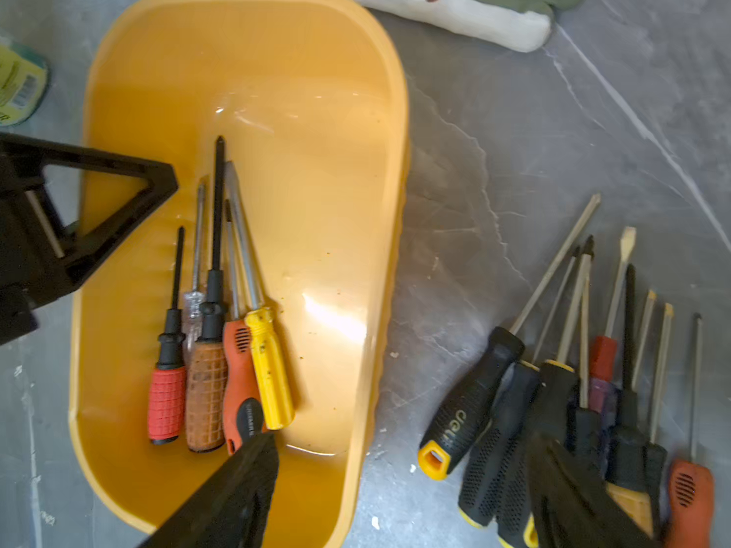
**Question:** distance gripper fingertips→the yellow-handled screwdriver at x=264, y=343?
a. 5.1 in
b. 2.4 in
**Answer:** a

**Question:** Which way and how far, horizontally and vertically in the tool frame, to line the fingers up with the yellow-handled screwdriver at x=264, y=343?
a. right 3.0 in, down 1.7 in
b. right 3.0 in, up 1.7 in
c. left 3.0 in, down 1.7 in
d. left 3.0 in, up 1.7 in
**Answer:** c

